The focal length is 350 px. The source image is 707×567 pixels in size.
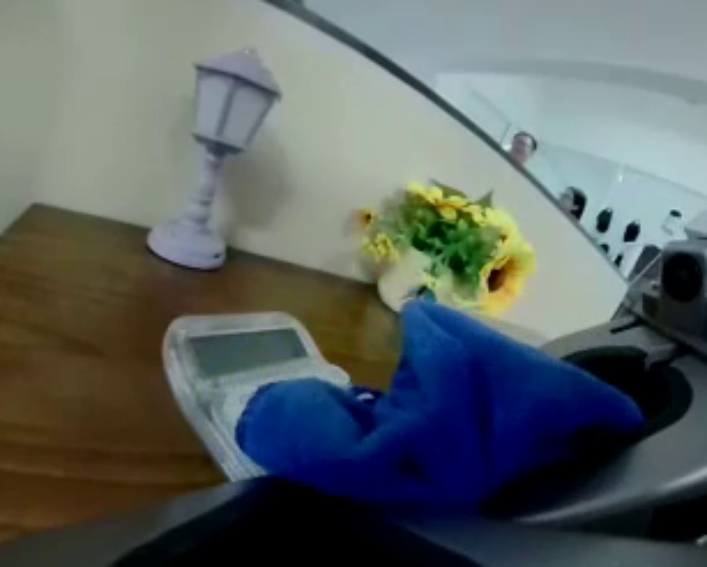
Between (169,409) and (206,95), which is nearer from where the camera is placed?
(169,409)

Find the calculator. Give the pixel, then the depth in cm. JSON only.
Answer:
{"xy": [226, 353], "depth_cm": 16.2}

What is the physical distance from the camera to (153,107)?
0.28m

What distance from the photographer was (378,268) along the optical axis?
1.646 ft

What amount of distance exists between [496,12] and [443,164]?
119.70 inches

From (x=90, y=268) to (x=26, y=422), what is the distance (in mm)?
145

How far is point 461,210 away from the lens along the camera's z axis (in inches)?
16.94

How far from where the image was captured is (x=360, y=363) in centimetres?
27.3

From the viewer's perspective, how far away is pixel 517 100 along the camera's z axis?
3.71m

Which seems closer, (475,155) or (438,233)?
(438,233)

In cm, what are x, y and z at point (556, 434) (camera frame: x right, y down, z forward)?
(5.3, 3.7, 8.1)

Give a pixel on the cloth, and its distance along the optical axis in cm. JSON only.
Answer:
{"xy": [443, 411], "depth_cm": 7.9}

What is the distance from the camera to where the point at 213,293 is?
0.26 m

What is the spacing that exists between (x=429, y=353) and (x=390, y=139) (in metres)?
0.38

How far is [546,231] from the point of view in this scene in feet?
2.31

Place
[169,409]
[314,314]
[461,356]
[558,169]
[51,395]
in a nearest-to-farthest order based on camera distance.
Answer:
[461,356], [51,395], [169,409], [314,314], [558,169]

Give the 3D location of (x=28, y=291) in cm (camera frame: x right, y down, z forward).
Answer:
(-18.9, 0.2, 15.0)

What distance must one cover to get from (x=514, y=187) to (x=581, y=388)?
0.59 metres

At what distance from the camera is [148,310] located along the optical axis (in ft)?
0.65
